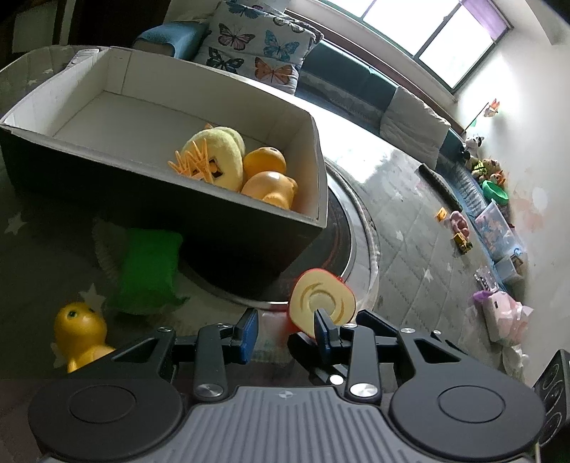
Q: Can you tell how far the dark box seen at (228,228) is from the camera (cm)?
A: Its depth is about 17.7 cm.
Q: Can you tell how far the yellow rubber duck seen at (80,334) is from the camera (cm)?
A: Its depth is about 10.0 cm.
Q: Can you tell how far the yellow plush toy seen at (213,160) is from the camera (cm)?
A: Its depth is about 19.8 cm.
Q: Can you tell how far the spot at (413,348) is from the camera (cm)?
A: Its depth is about 7.6 cm.
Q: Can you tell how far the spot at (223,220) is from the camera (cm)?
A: Its depth is about 17.0 cm.
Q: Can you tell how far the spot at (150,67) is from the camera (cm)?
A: Its depth is about 22.2 cm.
